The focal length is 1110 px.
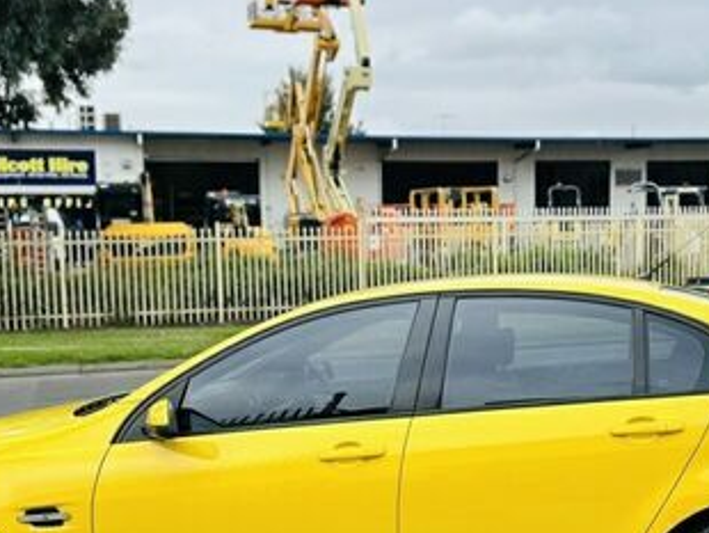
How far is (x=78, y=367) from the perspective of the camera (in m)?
14.9

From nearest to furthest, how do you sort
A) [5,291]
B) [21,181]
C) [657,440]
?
[657,440], [5,291], [21,181]

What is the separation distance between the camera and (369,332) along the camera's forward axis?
419cm

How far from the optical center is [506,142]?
4570cm

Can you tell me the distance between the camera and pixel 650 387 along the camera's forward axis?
386cm

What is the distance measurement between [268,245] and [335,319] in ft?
54.4

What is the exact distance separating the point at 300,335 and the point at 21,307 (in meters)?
16.5

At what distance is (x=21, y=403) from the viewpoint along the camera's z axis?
471 inches

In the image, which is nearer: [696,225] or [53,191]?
[696,225]

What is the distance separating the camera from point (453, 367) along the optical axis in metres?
4.03

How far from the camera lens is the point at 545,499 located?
3770 millimetres

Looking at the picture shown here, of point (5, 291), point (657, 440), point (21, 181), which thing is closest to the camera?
point (657, 440)

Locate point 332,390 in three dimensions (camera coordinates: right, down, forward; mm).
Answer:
(-79, 457, 4109)

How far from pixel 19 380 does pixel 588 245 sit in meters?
12.4

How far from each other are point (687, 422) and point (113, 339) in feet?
47.6

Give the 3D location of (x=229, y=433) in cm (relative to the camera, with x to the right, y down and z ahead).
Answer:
(-45, 61, 408)

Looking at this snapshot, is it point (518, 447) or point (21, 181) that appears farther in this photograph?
point (21, 181)

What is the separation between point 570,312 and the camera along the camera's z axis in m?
4.07

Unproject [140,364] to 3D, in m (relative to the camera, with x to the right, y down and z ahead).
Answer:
(-2.80, 1.31, 14.89)

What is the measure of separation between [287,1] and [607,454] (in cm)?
2639

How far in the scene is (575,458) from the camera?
3.77 m

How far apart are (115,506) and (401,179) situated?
44294mm

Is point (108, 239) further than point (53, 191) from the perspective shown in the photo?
No
